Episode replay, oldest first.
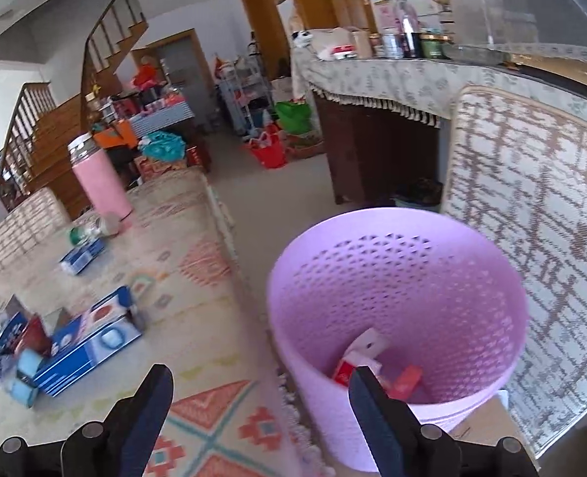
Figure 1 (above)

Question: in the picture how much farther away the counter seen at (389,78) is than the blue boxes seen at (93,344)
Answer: 0.681 metres

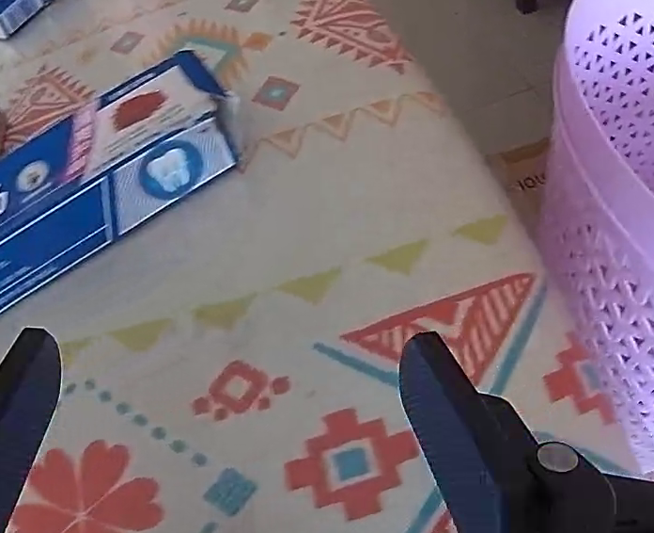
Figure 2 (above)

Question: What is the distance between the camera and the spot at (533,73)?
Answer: 1.316 metres

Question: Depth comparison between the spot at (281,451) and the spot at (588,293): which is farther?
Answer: the spot at (588,293)

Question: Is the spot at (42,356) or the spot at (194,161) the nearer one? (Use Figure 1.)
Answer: the spot at (42,356)

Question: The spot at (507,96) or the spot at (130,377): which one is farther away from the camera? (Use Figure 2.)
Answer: the spot at (507,96)

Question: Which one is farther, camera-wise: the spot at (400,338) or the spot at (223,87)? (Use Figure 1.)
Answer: the spot at (223,87)

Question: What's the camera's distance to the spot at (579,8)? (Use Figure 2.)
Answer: 0.216 metres

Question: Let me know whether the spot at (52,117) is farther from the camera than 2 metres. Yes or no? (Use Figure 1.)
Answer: yes

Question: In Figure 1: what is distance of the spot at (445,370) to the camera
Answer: 0.305 metres

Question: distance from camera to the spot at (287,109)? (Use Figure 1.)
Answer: 2.772 metres

